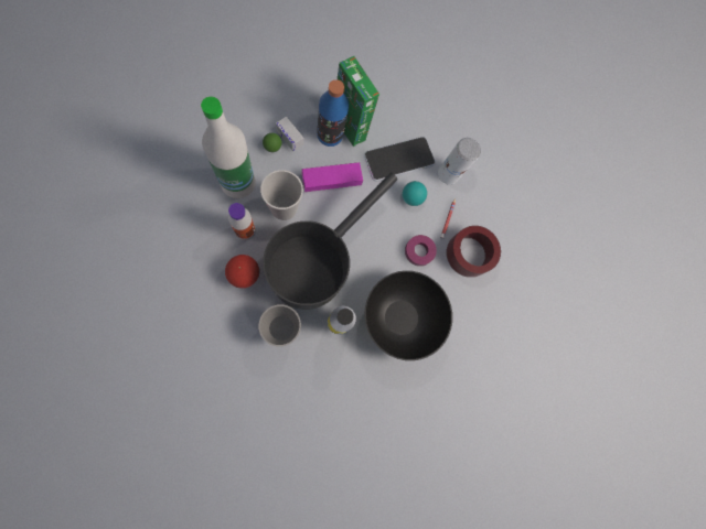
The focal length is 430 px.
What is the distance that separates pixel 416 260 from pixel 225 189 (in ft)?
1.436

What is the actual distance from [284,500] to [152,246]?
578mm

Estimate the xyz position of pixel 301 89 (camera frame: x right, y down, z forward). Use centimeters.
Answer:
(-12.2, -41.7, 102.4)

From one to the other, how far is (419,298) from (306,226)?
0.290 m

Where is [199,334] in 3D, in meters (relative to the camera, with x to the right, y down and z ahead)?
(-0.314, 0.143, 0.878)

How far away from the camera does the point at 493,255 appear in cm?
94.1

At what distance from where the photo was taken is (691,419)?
96.6cm

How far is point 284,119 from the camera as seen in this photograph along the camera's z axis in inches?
38.02

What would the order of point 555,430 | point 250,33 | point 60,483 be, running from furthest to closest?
point 250,33, point 555,430, point 60,483

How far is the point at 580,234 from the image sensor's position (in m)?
1.031

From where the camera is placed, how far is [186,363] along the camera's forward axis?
0.864m

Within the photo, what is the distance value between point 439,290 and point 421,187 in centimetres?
23.1

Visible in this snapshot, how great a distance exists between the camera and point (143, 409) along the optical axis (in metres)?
0.836

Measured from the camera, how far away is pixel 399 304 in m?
0.937

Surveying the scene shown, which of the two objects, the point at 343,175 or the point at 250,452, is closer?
the point at 250,452

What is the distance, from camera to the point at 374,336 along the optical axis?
0.879 meters

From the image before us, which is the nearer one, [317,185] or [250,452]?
[250,452]
